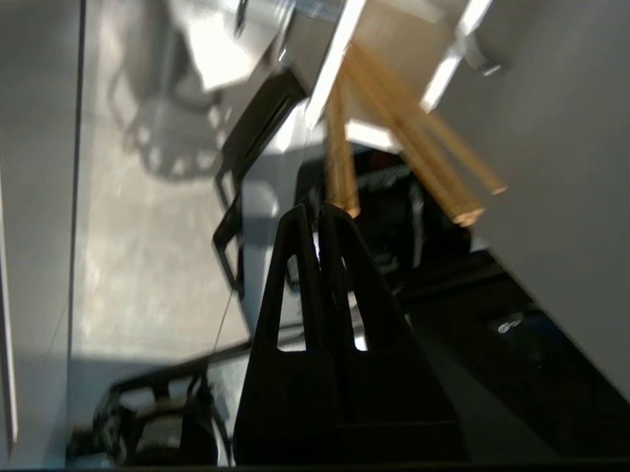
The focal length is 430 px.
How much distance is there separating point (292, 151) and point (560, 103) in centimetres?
40.7

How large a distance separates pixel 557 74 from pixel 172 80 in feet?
2.295

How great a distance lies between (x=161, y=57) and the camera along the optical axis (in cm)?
77.4

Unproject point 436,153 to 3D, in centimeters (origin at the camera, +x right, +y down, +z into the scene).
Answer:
(7.2, -5.0, 26.5)

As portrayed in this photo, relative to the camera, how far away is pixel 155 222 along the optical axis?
96.6 cm

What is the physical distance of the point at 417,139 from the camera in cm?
27.0

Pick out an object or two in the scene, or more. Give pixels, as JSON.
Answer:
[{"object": "chopsticks", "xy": [408, 151]}]

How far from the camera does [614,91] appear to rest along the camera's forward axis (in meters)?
0.265

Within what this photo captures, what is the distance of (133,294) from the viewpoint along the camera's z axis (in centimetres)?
107.4

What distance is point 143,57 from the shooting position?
76.8 cm

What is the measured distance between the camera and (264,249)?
2.414ft

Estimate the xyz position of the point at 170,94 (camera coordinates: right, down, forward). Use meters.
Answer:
(-0.285, -0.277, 0.815)

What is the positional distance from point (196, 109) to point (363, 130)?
651 millimetres

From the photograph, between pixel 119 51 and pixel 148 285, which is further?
pixel 148 285

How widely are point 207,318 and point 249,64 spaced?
68.3 cm

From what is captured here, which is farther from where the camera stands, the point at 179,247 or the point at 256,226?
the point at 179,247

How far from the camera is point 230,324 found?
1189 millimetres
